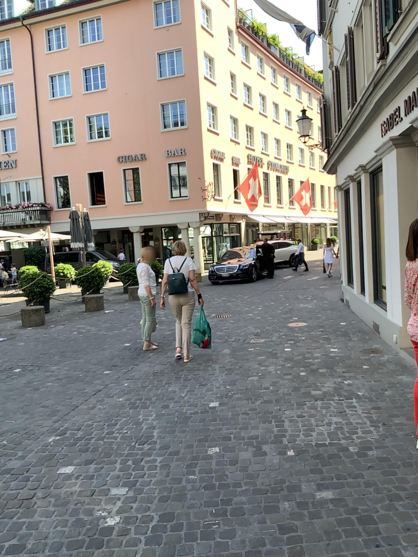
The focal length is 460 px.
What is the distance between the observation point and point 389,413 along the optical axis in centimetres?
393

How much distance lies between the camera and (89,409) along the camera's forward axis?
4641mm

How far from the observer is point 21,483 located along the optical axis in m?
3.22

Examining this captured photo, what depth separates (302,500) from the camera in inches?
107

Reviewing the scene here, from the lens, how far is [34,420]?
443 centimetres

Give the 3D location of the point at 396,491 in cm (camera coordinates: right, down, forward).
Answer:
(110, 127, 274)

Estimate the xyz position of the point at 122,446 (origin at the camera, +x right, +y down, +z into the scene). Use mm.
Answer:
(-704, 1356, 3725)

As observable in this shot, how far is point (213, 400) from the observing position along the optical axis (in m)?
4.61

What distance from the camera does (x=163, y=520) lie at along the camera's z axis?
2670 mm

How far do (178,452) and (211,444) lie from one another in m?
0.27

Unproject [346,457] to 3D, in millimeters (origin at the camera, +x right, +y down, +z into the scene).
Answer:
(943, 1246, 3217)

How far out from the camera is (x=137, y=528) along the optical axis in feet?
8.55

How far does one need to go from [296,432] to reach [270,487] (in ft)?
2.76

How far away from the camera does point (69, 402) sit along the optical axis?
4875 millimetres
